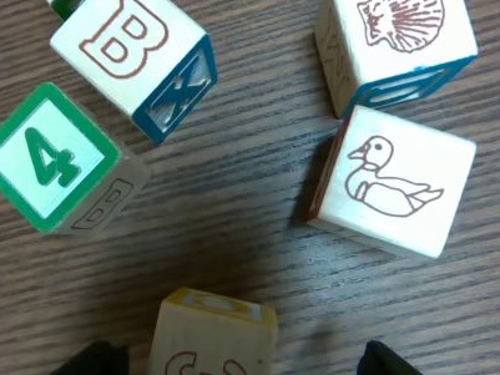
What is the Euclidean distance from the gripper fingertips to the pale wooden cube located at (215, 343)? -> 0.5 centimetres from the fingertips.
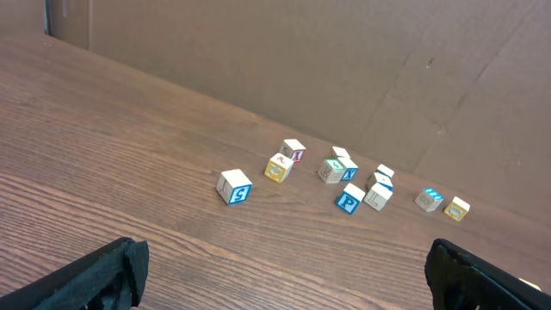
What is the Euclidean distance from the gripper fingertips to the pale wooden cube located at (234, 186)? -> 25.0 centimetres from the fingertips.
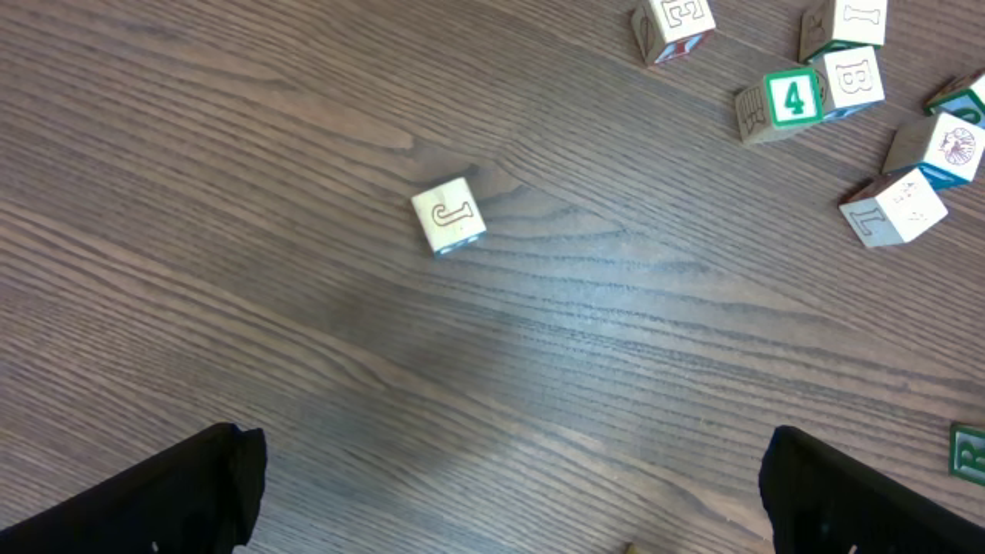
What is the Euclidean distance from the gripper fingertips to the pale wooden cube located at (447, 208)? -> 17.6 centimetres from the fingertips.
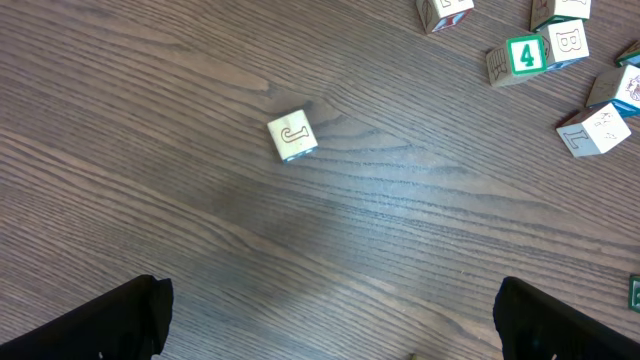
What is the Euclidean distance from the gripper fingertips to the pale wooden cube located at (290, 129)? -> 16.9 centimetres from the fingertips.
